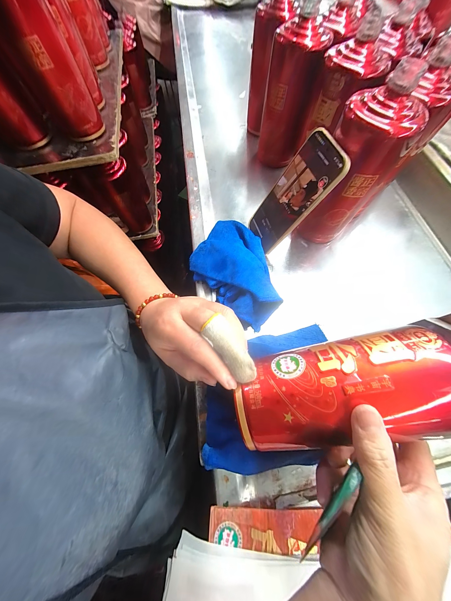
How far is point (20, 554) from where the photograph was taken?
0.117 meters

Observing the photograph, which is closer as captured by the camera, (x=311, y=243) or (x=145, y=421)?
(x=145, y=421)

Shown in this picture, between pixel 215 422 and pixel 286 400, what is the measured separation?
0.307ft

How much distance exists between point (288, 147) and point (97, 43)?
50.2 cm

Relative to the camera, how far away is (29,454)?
132mm

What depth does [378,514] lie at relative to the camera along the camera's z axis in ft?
0.378

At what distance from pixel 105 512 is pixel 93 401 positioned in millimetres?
98

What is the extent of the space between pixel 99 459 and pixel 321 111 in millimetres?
489

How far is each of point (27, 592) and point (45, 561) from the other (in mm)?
14

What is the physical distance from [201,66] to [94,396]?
4.450 feet

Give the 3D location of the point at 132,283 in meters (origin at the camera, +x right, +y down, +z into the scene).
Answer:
(-0.121, -0.022, 0.258)

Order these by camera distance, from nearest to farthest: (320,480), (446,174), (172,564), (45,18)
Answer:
(320,480) → (172,564) → (45,18) → (446,174)

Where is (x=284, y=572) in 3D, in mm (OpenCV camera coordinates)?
(53, 245, 178)

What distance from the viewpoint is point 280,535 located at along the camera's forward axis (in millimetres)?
192

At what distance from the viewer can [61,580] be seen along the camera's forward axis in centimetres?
14.2

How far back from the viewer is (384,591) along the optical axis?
104mm

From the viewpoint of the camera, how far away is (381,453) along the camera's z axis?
0.122 meters

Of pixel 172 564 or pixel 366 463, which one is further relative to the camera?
pixel 172 564

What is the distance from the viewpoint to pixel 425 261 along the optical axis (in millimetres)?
334

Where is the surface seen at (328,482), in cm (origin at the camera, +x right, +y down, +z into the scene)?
(8.3, 14.8, 16.0)

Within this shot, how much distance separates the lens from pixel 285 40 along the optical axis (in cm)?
27.4

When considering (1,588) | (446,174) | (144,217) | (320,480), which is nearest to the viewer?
(1,588)

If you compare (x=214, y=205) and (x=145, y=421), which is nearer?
(x=145, y=421)
